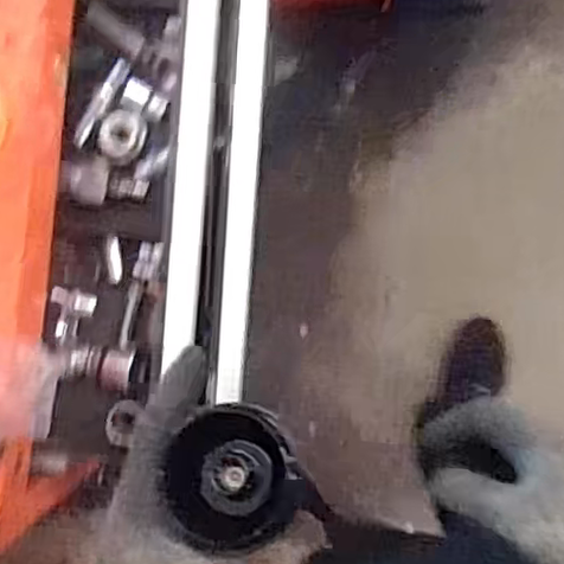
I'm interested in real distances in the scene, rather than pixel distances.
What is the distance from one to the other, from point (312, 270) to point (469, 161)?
15.13 inches

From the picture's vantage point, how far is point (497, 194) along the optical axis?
159.5 cm

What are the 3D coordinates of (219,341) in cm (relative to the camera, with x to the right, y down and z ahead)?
(-5.7, 5.3, 69.5)

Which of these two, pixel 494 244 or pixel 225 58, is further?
pixel 494 244

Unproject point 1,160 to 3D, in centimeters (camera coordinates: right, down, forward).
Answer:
(-20.6, -8.9, 55.2)

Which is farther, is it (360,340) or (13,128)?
(360,340)

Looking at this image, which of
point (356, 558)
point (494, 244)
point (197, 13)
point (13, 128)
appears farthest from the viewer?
point (494, 244)

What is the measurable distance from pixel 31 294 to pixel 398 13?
1063 millimetres

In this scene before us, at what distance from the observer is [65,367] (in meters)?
0.672

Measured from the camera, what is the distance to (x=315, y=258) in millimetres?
1557

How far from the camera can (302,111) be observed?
4.805 ft

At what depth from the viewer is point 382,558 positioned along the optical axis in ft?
2.324

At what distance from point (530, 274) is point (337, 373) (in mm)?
462

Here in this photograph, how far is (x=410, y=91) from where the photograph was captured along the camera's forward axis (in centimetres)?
148.8

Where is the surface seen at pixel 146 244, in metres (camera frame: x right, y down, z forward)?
(-0.121, -0.033, 0.676)

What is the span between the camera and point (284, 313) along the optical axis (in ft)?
5.076

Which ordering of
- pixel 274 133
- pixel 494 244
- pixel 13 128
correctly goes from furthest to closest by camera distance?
pixel 494 244 > pixel 274 133 > pixel 13 128

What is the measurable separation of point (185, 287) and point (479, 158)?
1.065 m

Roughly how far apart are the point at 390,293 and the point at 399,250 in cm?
9.1

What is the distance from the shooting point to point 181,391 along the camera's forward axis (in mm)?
423

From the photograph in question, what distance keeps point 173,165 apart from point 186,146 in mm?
20

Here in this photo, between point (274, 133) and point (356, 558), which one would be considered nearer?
point (356, 558)

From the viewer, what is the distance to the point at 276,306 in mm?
1541
